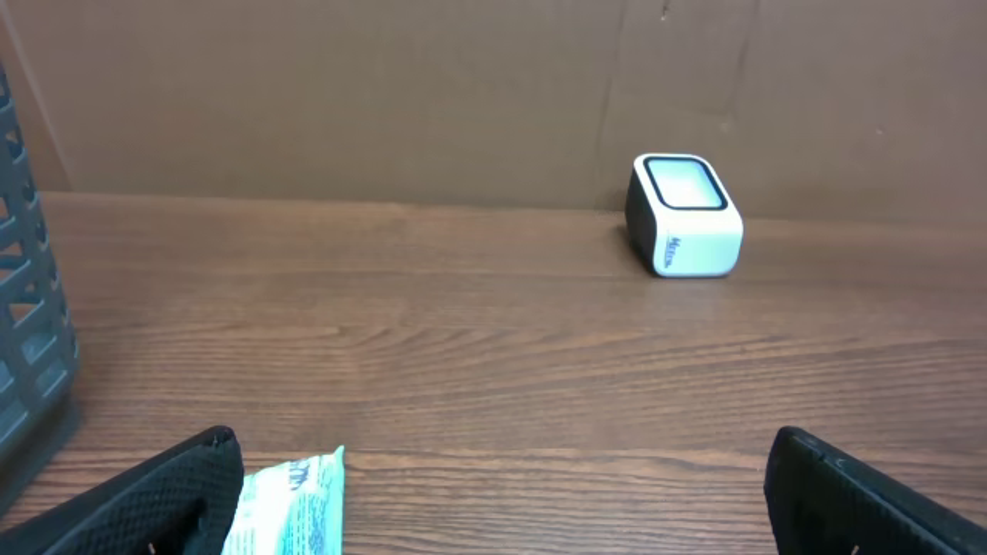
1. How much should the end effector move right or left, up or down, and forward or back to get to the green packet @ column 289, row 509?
left: 9 centimetres, down: 12 centimetres, forward: 9 centimetres
